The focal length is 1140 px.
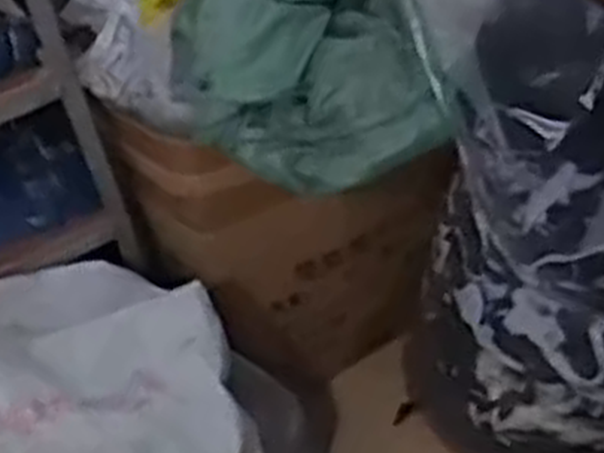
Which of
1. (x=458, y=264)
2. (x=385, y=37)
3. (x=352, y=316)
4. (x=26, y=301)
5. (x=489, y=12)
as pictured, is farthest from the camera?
(x=352, y=316)

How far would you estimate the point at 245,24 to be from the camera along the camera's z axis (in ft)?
5.137

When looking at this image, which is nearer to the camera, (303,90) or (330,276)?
(303,90)

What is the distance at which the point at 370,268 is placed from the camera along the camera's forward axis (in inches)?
78.97

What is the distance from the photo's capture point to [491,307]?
1.653 m

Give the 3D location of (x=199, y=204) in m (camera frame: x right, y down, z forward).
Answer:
(-0.161, -0.034, 1.795)

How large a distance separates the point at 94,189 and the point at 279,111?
16.51 inches

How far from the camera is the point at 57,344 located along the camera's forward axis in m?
1.751

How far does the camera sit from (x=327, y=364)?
7.019 ft

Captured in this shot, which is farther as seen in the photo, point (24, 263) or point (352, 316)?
point (352, 316)

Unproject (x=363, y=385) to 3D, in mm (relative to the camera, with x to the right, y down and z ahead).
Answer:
(110, 283, 2067)

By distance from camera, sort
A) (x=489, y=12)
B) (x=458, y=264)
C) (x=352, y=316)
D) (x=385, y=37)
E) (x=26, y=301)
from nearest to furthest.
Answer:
(x=489, y=12)
(x=385, y=37)
(x=458, y=264)
(x=26, y=301)
(x=352, y=316)

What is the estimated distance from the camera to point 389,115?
155.4 centimetres

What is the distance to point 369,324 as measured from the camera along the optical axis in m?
2.117

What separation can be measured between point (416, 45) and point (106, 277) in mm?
686

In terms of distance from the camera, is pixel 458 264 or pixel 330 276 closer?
pixel 458 264

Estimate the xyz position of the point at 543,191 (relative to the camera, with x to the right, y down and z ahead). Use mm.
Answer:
(274, -40, 1294)

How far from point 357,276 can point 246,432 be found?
43.1 cm

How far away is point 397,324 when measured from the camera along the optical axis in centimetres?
213.3

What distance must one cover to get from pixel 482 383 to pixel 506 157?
22.09 inches

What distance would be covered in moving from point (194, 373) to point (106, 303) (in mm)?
294

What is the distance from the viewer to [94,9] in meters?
1.856

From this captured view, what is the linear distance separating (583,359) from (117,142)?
804 mm
